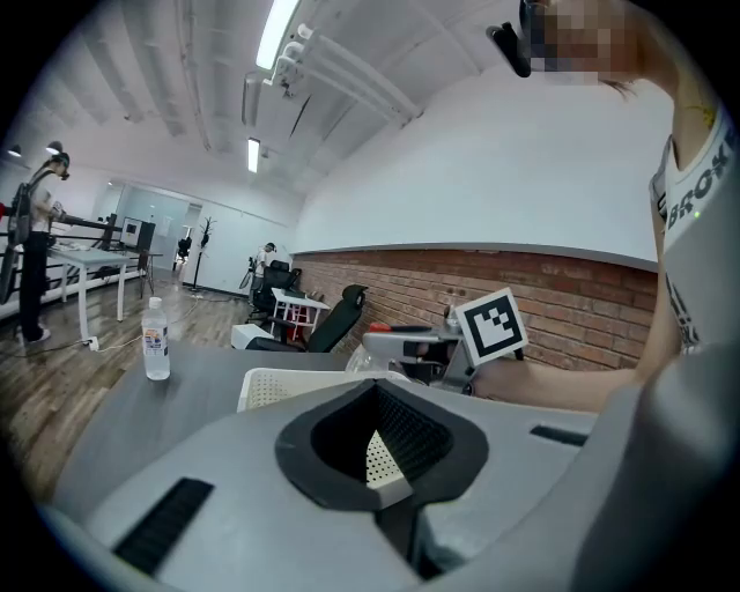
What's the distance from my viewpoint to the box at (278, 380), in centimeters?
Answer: ~30.7 centimeters
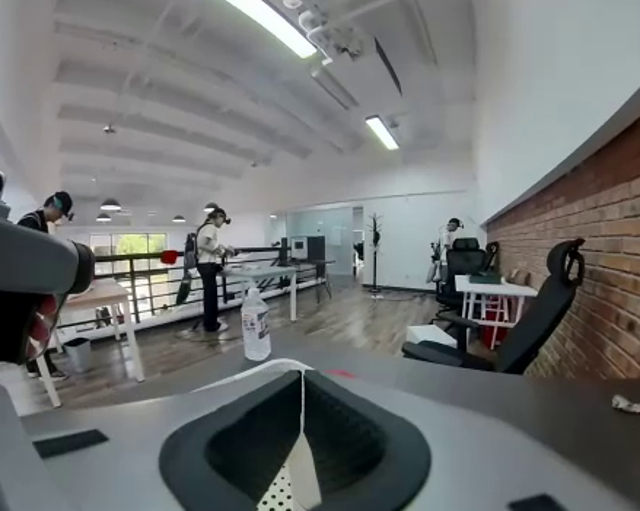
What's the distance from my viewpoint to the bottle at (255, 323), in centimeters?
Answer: ~55.7 centimeters
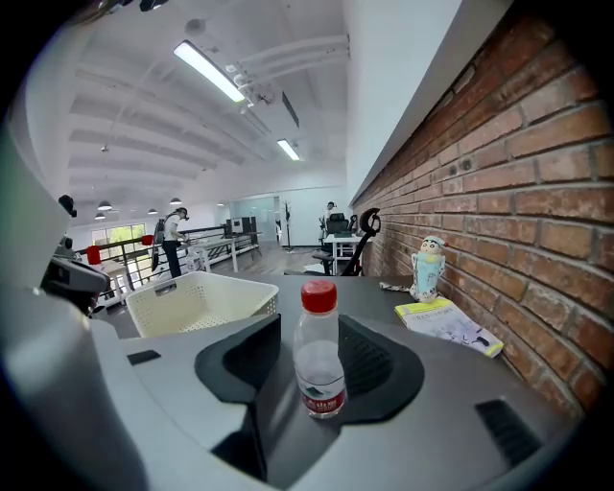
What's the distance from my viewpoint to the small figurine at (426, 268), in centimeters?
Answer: ~38.4 centimeters
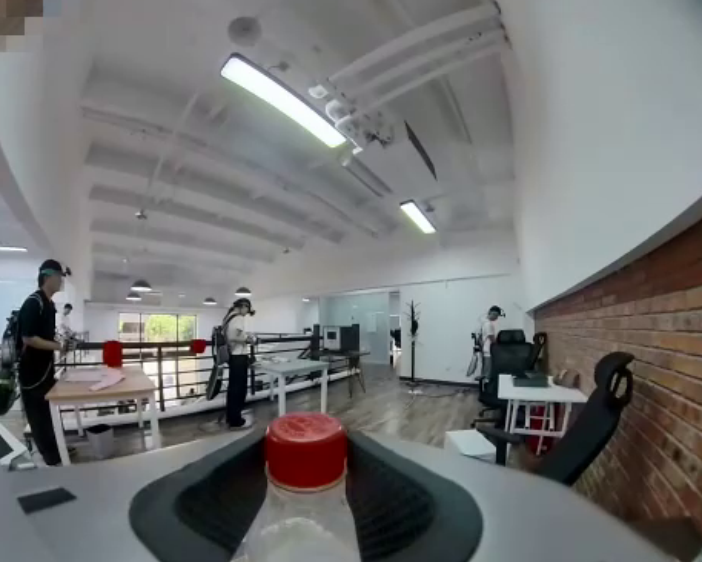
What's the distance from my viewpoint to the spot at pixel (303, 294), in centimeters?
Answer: ~653.6 centimeters
